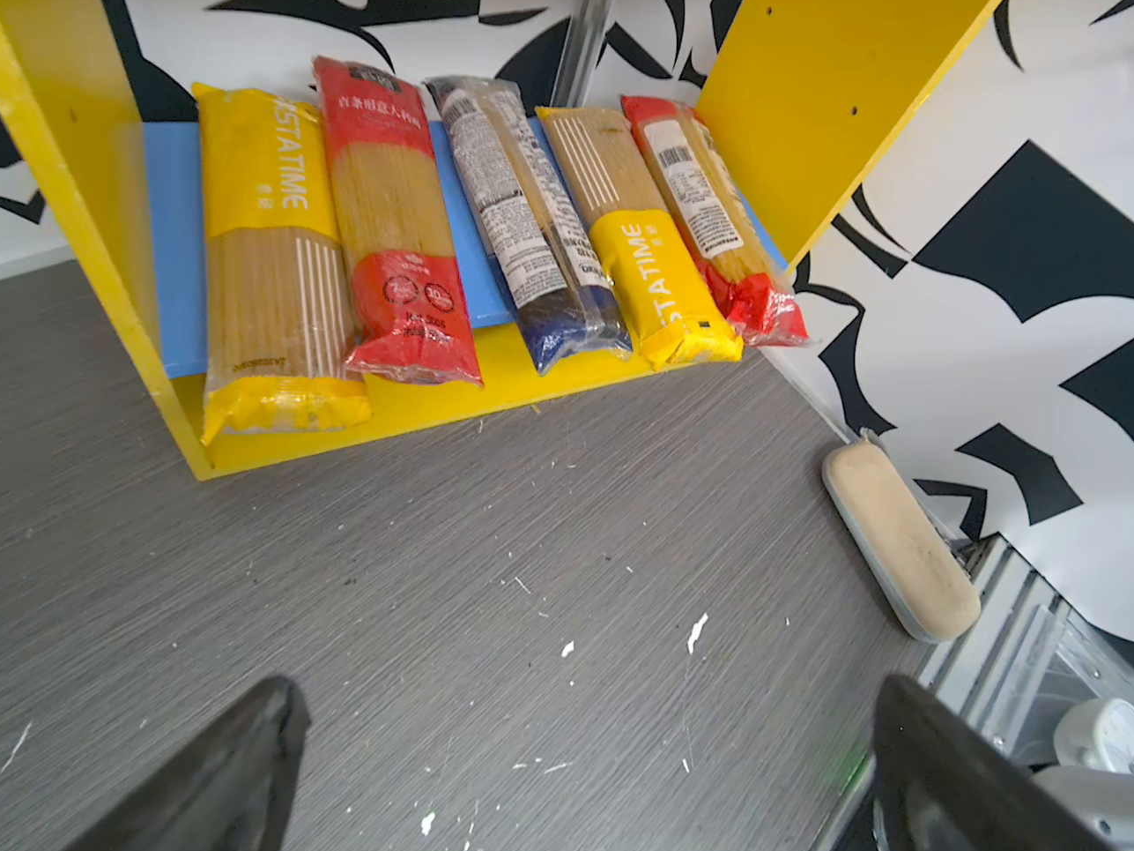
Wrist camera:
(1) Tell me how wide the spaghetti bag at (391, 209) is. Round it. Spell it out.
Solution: three inches
